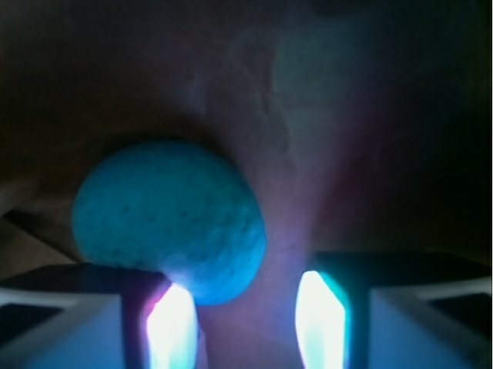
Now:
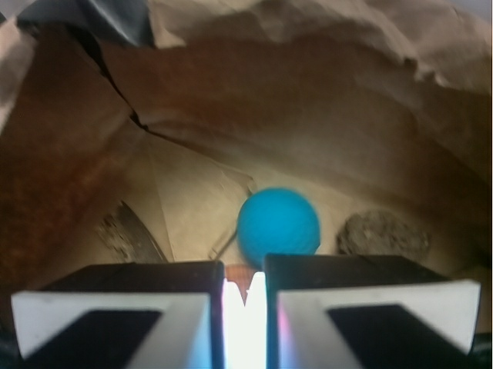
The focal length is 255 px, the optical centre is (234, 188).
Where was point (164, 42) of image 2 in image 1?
moved
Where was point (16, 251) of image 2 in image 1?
out of view
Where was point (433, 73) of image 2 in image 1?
moved
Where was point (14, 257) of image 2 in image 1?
out of view
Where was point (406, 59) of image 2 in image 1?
moved
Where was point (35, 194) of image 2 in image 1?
out of view
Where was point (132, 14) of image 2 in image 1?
moved
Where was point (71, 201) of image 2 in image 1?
out of view
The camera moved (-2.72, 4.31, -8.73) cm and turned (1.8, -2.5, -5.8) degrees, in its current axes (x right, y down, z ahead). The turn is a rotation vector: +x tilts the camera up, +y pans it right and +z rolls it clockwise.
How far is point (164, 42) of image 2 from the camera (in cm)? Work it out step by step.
Same point in image 1: it moved, so can't triangulate
Depth by eye ≈ 7.8 cm
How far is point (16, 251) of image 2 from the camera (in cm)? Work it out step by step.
Same point in image 1: out of view, so can't triangulate
Depth by eye ≈ 13.0 cm
